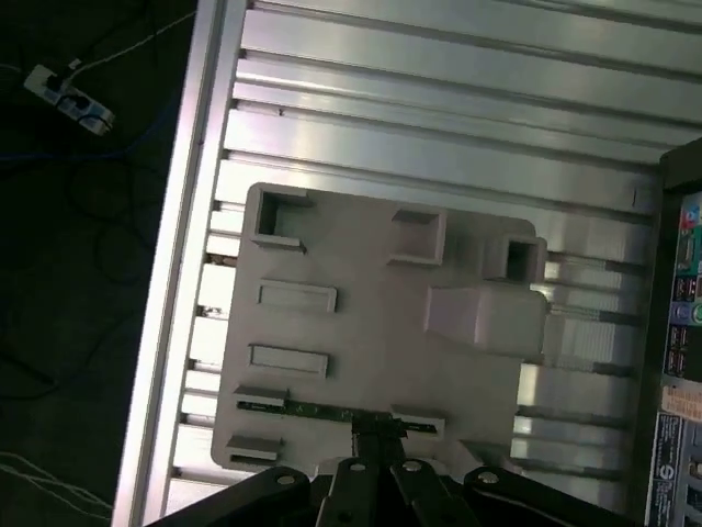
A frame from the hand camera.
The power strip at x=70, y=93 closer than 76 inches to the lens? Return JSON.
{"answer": true}

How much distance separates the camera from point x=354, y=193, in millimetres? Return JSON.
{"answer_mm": 328}

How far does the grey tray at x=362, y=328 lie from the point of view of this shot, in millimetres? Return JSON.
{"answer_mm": 318}

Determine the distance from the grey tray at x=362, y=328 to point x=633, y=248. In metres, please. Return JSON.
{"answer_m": 0.219}

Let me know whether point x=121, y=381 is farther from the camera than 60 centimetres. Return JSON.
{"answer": true}

